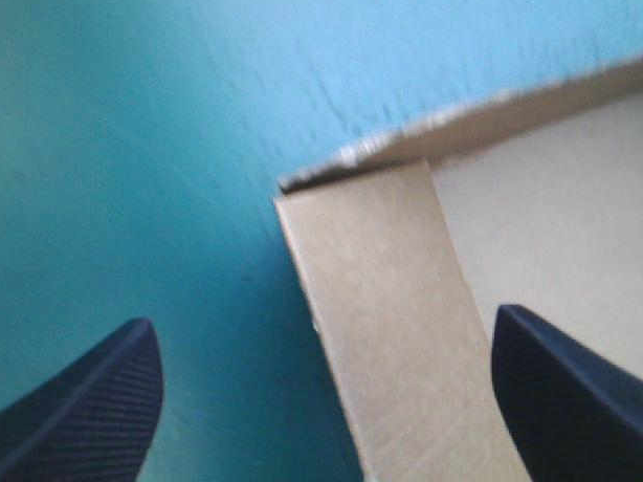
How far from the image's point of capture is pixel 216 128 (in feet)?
0.902

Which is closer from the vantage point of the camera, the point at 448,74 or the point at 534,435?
the point at 534,435

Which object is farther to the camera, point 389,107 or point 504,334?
point 389,107

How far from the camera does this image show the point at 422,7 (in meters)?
0.278

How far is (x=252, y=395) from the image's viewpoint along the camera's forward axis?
11.14 inches

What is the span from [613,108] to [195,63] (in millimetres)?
228

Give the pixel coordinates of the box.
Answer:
[393, 290]

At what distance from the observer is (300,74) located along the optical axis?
10.87 inches

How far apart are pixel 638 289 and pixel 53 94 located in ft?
1.074

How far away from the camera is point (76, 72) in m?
0.268

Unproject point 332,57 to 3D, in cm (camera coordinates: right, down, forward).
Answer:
(0.6, -10.0, 27.7)

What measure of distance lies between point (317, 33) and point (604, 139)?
0.547 feet

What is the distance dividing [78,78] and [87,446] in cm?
23.4

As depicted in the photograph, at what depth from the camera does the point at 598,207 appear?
0.931 feet

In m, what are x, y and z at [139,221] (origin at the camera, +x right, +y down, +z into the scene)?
(-0.096, -0.010, 0.275)

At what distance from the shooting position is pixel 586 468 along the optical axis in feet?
0.279

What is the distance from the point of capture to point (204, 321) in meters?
0.279
